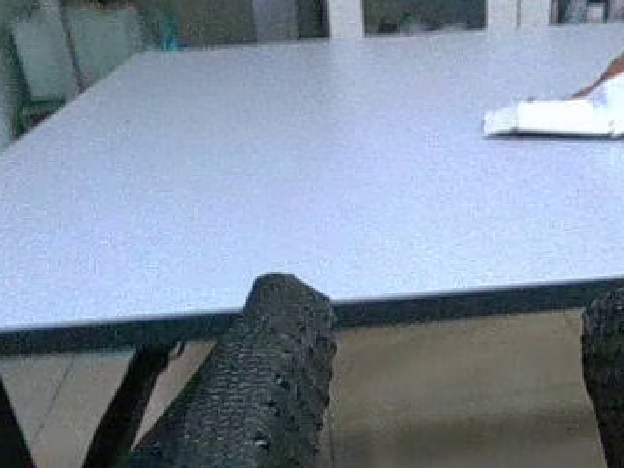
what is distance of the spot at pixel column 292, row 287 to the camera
9.9 cm
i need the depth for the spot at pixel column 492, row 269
34.3 cm
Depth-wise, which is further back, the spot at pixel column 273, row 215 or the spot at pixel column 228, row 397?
the spot at pixel column 273, row 215
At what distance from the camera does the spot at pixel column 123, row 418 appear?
58.5 cm
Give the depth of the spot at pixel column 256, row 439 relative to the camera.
6.6 cm
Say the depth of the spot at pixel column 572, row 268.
33.6 cm
